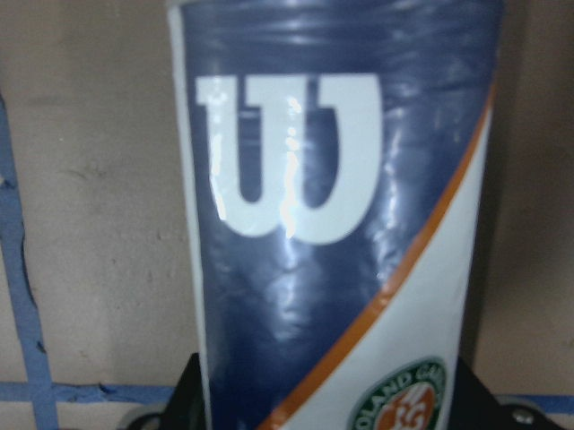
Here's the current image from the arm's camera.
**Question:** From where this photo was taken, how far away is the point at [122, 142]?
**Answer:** about 14.5 cm

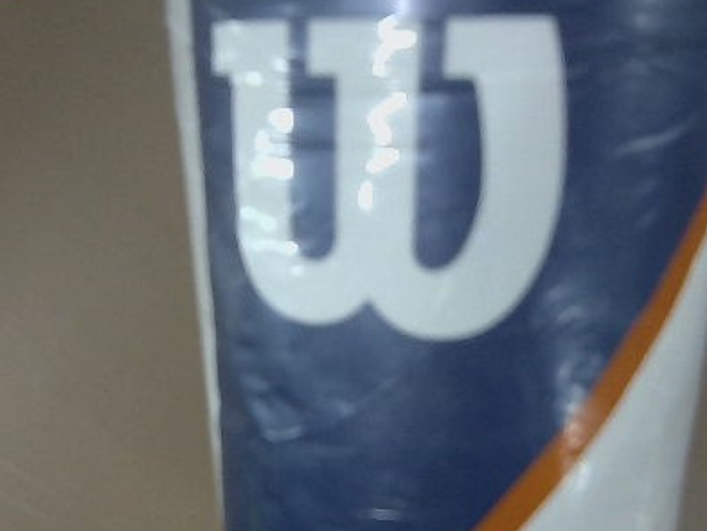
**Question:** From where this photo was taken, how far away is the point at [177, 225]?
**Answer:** about 25.6 cm

